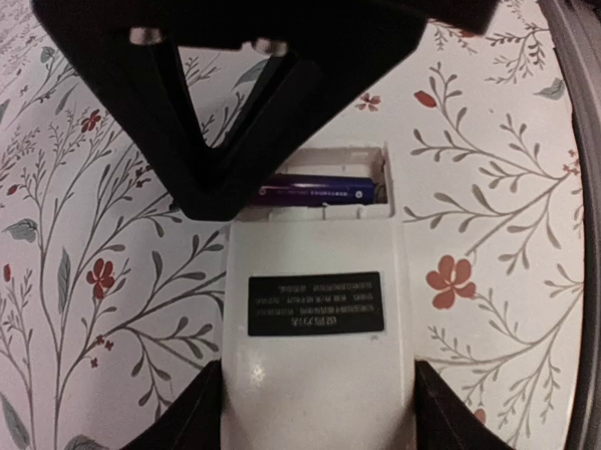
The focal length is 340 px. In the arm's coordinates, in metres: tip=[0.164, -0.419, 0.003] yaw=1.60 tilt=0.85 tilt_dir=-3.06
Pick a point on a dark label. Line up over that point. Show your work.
Dark label: at (329, 303)
Spot straight below the gripper: (317, 378)
Offset right in the image ~ 0.005 m
Offset up in the image ~ 0.022 m
Image right, in the arm's axes = (cos(yaw), sin(yaw)) = (cos(1.60), sin(1.60)) = (-0.029, 1.000)
Image up, in the arm's axes = (-sin(yaw), cos(yaw)) = (-1.000, -0.029)
Move = offset right * image right + offset up * image up = 0.005 * (-0.029, 1.000) + 0.022 * (-1.000, -0.029) = (-0.022, 0.004) m
New position = tip + move = (0.164, -0.419) + (-0.022, 0.004) = (0.142, -0.415) m
Distance to move = sqrt((-0.022)**2 + 0.004**2) = 0.022 m
Lined up before moving (within 0.02 m)? 0.022 >= 0.02, so no
